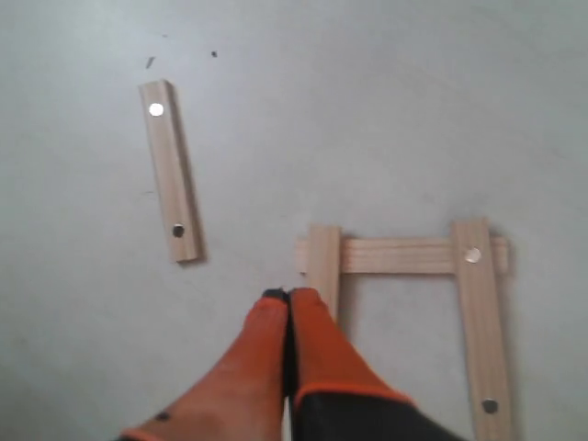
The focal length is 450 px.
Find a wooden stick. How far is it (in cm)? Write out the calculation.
Position in the image: (160, 109)
Edge pixels: (156, 82), (188, 260)
Size in the image = √((188 − 156)² + (260 − 82)²) = 181 px
Physical size ≈ 10.9 cm
Distance = focal length × physical size / size in the image = 450 × 10.9 / 181 = 27.1 cm
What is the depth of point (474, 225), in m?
0.227
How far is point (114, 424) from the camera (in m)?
0.281
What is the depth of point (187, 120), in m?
0.274
